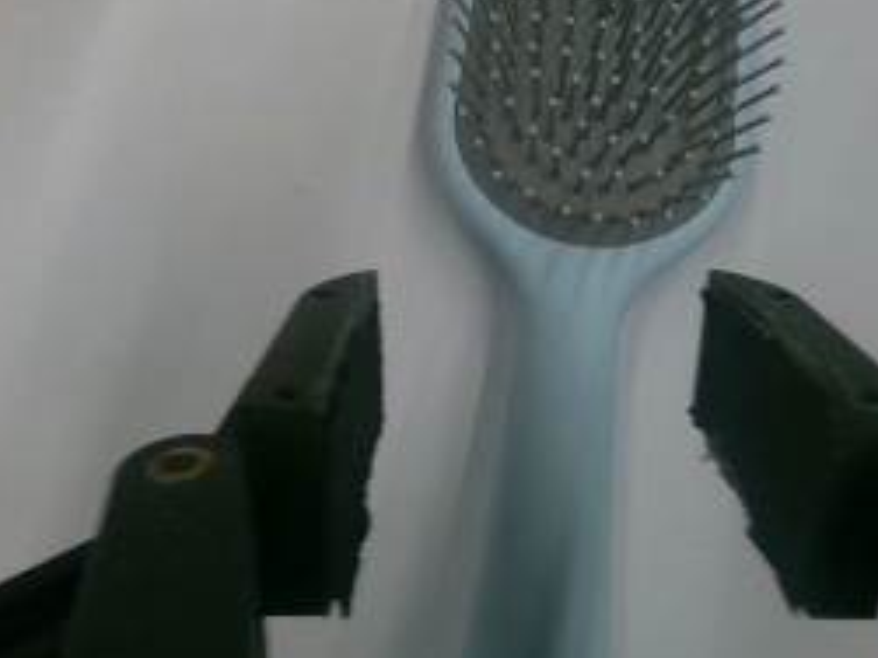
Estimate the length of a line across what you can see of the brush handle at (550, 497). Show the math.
Real size ≈ 2.4 cm
Opposite edges: (495, 494), (610, 502)
Size in the image = √((610 - 495)² + (502 - 494)²) = 115 px
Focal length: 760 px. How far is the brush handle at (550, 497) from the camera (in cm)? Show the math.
Depth = focal length × real size / size in the image = 760 × 2.4 / 115 = 15.9 cm
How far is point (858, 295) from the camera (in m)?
0.179
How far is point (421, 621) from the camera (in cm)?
16.0
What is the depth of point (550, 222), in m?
0.163
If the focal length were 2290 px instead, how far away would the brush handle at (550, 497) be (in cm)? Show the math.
Depth = focal length × real size / size in the image = 2290 × 2.4 / 115 = 47.8 cm
